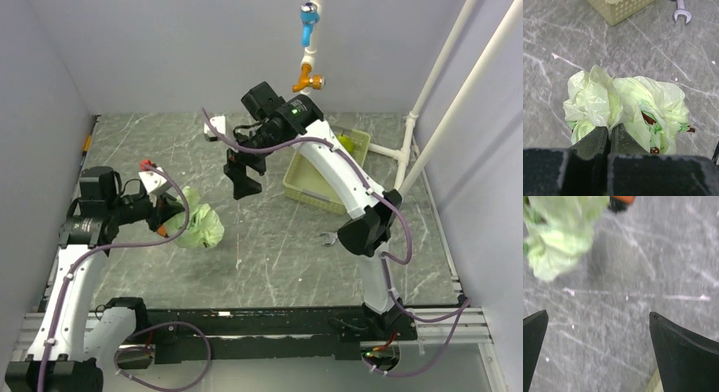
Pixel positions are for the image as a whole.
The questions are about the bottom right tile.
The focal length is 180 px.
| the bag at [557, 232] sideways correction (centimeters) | left: 4 |
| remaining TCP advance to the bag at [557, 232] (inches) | 3 |
